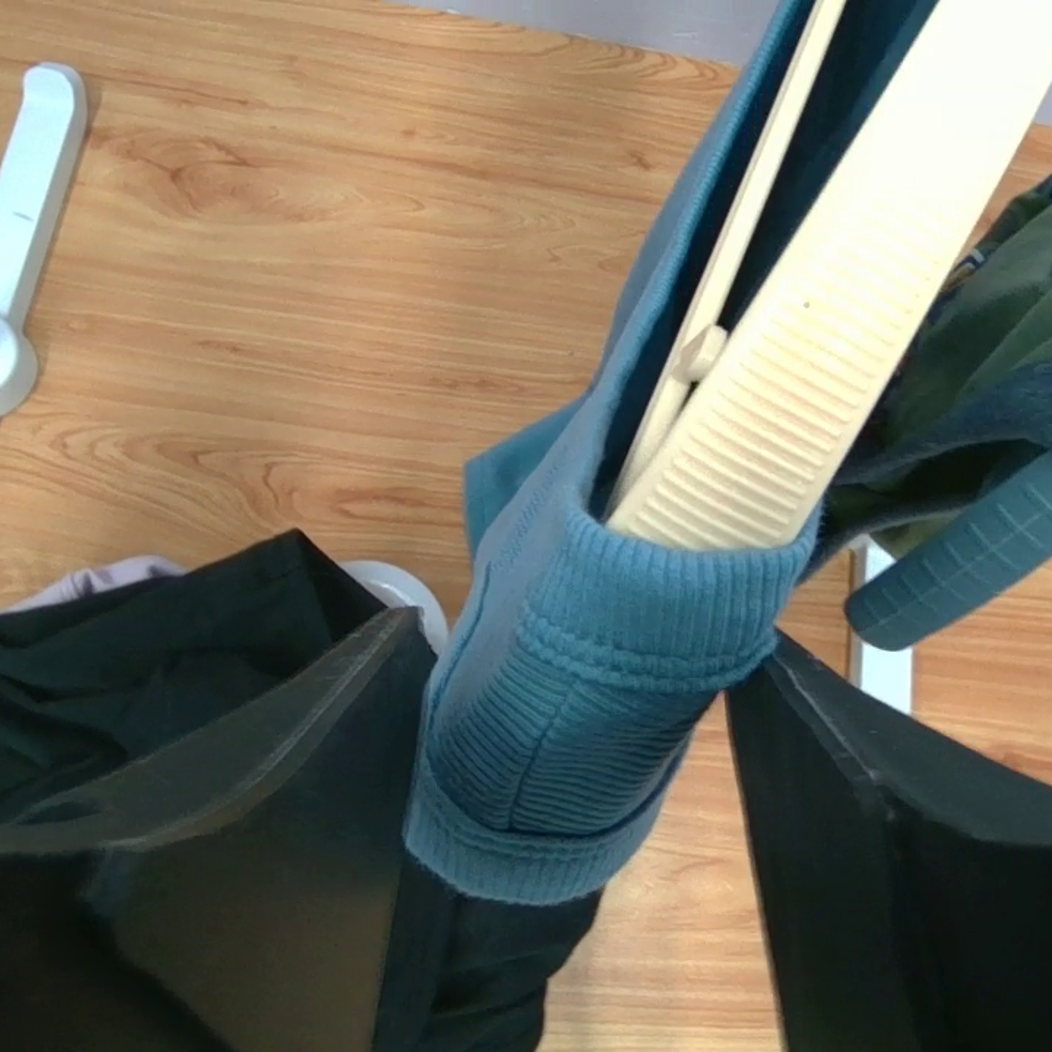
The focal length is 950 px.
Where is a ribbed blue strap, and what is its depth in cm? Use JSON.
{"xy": [1030, 516], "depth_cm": 15.3}
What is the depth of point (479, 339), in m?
0.569
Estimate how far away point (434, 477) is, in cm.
54.4
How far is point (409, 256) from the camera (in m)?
0.577
